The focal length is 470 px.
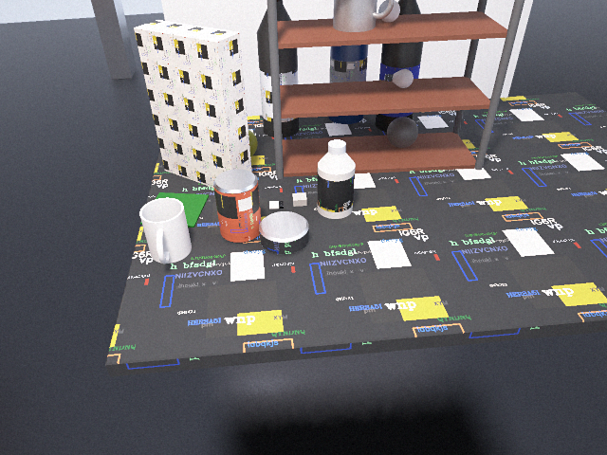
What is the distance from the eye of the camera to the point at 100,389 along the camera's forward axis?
135.9cm

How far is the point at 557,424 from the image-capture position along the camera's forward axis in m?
1.28

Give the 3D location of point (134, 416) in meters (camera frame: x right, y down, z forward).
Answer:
(-0.472, 0.527, 1.291)

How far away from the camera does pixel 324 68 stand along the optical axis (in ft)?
5.01

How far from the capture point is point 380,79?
3.591ft

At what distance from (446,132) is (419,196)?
0.964ft

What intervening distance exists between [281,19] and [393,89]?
0.905 feet

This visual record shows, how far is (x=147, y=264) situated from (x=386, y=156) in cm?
55.3

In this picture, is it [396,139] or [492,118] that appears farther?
[396,139]

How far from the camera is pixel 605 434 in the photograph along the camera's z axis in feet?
4.14

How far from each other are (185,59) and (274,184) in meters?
0.30

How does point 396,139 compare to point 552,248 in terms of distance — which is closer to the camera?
point 552,248

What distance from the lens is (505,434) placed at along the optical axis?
1.26 metres

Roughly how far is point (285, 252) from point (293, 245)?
1.9cm

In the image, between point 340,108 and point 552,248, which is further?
point 340,108

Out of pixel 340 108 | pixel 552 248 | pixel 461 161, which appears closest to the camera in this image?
pixel 552 248

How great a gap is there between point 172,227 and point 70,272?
1.24 m

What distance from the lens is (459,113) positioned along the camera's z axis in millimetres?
1085

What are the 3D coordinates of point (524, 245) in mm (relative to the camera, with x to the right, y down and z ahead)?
(365, 31, 806)

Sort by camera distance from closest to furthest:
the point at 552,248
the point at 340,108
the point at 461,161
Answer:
the point at 552,248, the point at 340,108, the point at 461,161

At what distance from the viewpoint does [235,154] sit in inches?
35.20

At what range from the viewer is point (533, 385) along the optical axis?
137.7cm

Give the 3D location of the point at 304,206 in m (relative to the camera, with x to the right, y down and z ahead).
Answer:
(0.002, -0.041, 0.905)
